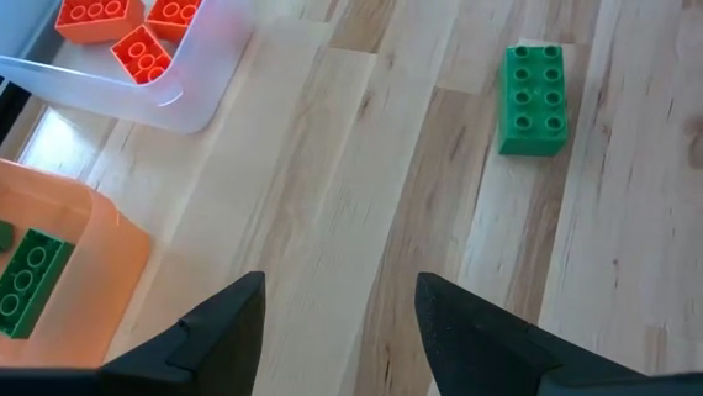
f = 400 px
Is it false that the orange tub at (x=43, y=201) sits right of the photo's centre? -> yes
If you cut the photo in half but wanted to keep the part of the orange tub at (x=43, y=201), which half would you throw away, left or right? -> right
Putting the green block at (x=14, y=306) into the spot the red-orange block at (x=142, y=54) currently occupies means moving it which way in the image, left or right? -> right
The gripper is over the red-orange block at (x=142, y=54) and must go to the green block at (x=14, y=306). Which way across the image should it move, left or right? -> left
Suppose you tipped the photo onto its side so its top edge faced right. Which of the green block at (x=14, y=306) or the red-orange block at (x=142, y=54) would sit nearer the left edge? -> the green block
